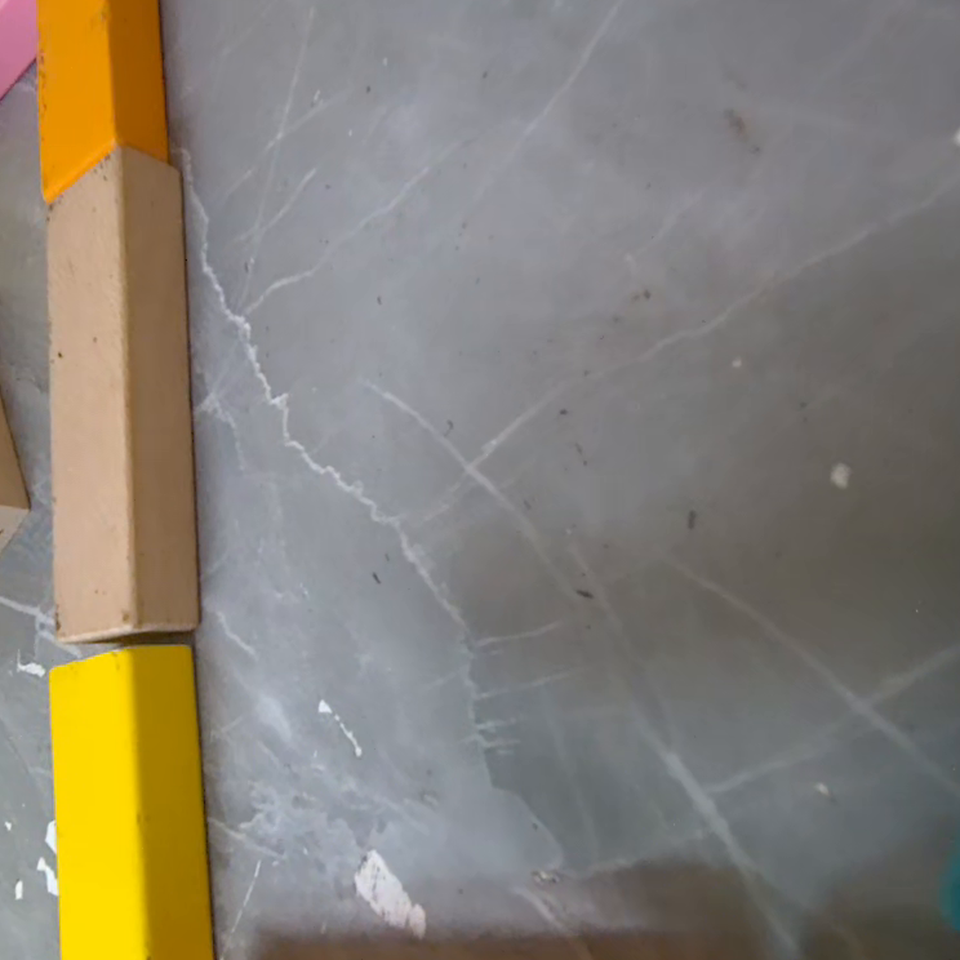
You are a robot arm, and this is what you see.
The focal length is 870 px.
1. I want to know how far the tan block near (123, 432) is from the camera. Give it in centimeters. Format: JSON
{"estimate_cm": 16.2}
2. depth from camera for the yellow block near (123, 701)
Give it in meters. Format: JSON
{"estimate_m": 0.157}
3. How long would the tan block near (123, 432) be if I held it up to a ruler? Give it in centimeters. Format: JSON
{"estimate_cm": 8.8}
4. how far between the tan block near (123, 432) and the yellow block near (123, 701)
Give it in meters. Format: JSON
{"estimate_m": 0.046}
